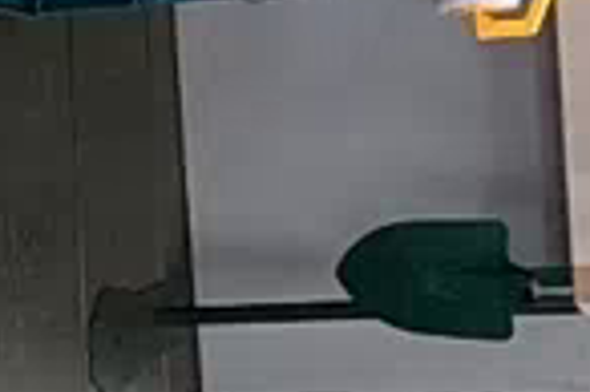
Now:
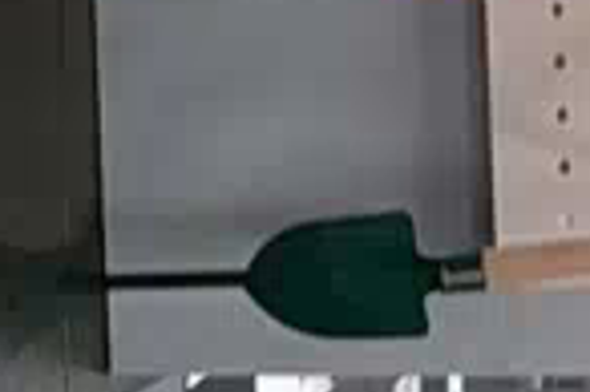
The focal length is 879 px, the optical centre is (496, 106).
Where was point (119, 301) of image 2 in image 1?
[208, 332]
